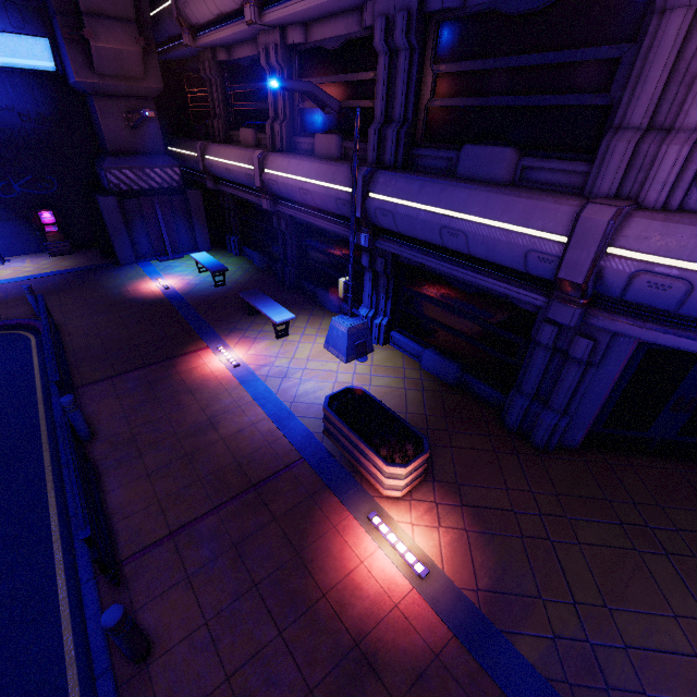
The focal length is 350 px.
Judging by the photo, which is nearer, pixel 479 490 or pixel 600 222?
pixel 600 222

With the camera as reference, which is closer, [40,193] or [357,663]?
[357,663]

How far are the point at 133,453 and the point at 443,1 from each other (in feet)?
33.1

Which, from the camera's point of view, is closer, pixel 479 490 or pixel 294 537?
pixel 294 537

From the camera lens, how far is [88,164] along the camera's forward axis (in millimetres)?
15977

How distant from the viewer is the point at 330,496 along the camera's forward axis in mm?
6152

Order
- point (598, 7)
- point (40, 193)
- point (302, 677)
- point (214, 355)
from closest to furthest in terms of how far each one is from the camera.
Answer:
1. point (302, 677)
2. point (598, 7)
3. point (214, 355)
4. point (40, 193)

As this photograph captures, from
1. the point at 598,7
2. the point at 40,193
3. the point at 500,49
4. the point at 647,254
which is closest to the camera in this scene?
the point at 647,254

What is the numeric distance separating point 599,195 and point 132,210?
16.4 m

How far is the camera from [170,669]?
4.15 m

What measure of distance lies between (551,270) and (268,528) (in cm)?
604

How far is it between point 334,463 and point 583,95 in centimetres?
730

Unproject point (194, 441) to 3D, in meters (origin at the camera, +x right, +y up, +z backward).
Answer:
(-3.13, -1.89, -7.08)

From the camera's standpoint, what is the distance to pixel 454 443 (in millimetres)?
7262

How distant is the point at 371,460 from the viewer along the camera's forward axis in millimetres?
6078

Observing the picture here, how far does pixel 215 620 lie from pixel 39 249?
747 inches

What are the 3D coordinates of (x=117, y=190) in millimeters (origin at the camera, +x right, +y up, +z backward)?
(-9598, 6572, -14453)

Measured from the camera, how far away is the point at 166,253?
1616 cm

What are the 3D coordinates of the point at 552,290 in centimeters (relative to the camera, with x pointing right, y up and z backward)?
(340, 97, -580)

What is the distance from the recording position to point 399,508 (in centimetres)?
600

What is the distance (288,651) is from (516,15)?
989cm

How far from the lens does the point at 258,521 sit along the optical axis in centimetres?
572

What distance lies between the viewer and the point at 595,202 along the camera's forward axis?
15.3 ft
